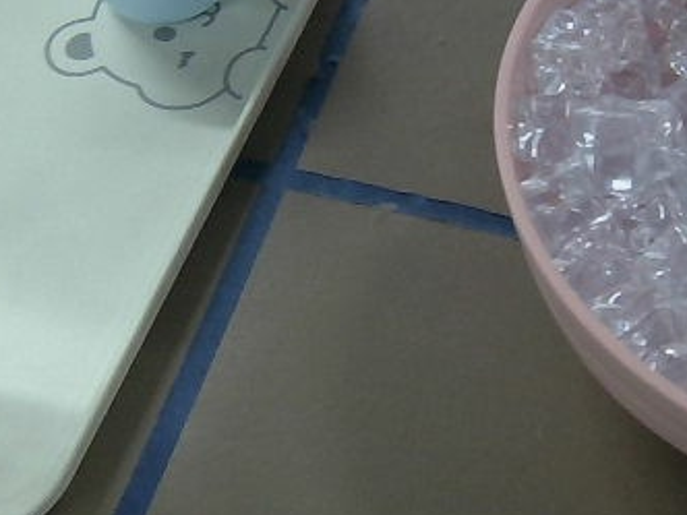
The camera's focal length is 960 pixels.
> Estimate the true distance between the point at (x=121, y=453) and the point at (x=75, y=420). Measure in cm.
The point at (x=75, y=420) lies at a distance from the point at (x=121, y=453) of about 2.0 cm.
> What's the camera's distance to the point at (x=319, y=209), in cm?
The camera is separated from the point at (x=319, y=209) by 36.1 cm.
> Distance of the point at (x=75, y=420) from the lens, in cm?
The z-distance from the camera to the point at (x=75, y=420) is 32.8 cm.
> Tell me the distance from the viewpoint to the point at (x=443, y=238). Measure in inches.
The point at (x=443, y=238) lies at roughly 13.7 in from the camera.
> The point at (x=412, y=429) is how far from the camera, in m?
In this image, the depth of the point at (x=412, y=429) is roughly 0.311 m.
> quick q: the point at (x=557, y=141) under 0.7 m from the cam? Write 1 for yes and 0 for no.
1
